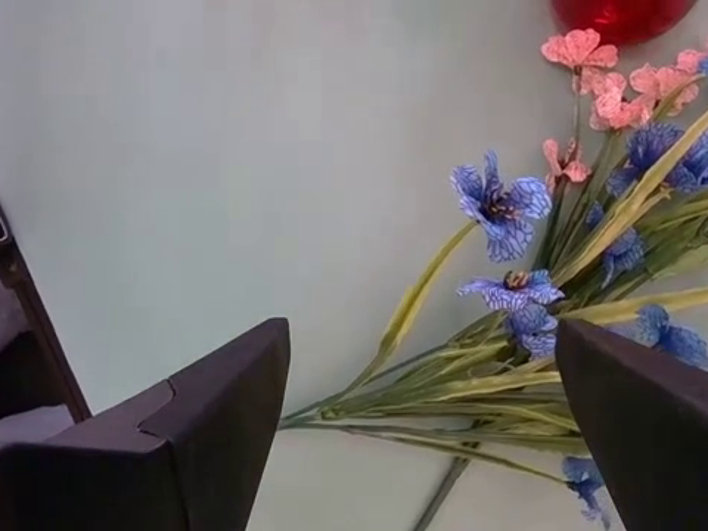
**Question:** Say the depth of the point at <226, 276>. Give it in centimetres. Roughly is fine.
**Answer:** It's about 29 cm away.

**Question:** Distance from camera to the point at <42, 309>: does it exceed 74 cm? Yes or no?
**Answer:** No.

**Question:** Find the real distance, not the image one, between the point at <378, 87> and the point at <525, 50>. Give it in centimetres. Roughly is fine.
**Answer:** Around 8 cm, point to point.

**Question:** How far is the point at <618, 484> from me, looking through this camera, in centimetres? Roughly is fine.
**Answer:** The point at <618, 484> sits about 8 cm away.

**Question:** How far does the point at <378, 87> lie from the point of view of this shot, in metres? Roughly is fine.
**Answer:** 0.26 m, roughly.

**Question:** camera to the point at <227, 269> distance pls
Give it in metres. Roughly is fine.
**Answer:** 0.29 m.

